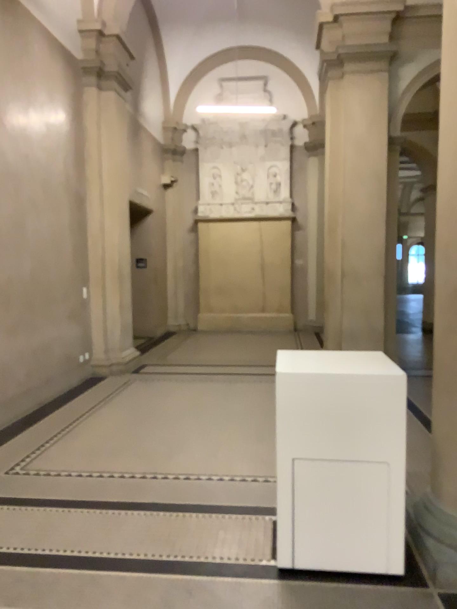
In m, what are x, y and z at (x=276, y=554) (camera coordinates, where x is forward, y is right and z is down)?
(2.57, 0.24, 1.29)

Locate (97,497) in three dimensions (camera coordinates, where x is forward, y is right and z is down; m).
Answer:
(3.24, -0.85, 1.25)

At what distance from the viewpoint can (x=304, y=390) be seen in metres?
2.37

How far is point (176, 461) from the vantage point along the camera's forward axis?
3812 millimetres

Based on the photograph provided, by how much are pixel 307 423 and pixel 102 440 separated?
2.46 metres

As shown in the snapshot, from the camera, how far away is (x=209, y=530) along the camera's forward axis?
283 cm

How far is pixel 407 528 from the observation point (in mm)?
2594

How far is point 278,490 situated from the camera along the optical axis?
7.94ft

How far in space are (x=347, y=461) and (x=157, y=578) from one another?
1082mm

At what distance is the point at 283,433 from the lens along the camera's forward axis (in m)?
2.40

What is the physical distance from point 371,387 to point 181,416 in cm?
290

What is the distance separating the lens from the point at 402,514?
2.38 meters

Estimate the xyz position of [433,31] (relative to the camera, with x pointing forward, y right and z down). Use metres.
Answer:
(2.63, 1.07, -1.42)

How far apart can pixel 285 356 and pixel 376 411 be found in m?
0.53

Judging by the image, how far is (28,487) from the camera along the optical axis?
3.40 meters

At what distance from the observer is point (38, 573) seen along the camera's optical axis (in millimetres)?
2441
